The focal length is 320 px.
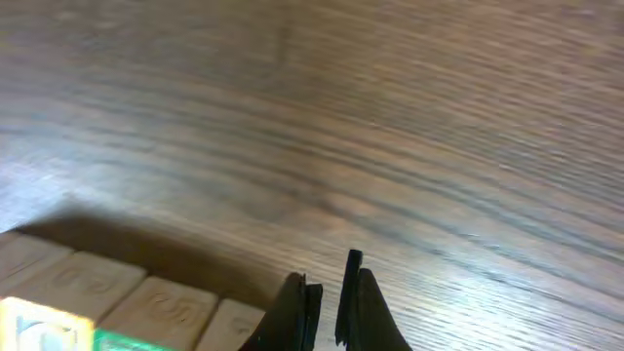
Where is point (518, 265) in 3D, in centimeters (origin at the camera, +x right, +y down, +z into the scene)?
(7.6, 3.3, 11.3)

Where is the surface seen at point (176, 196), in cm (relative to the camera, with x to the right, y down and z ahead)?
(-4.9, 0.8, 11.7)

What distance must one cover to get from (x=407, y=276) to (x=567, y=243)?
0.057m

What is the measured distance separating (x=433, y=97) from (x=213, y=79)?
73 mm

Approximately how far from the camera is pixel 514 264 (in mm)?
114

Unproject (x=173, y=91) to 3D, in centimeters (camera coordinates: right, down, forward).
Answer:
(-4.6, -2.9, 10.7)

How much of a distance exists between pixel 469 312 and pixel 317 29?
11.6 centimetres

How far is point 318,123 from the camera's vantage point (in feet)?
0.349

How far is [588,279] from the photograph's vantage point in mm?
113

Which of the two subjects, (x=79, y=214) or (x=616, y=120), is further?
(x=79, y=214)

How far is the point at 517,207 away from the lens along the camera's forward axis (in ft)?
0.355

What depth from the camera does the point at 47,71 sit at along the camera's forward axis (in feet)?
0.358

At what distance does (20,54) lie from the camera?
0.108 meters

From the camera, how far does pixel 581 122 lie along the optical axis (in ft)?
0.328

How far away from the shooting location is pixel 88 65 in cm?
10.7

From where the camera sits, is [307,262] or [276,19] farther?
[307,262]

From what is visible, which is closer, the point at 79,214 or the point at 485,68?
the point at 485,68

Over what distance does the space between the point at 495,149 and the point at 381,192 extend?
4.0cm

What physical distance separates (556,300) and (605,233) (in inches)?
1.16

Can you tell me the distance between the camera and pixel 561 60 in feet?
0.315
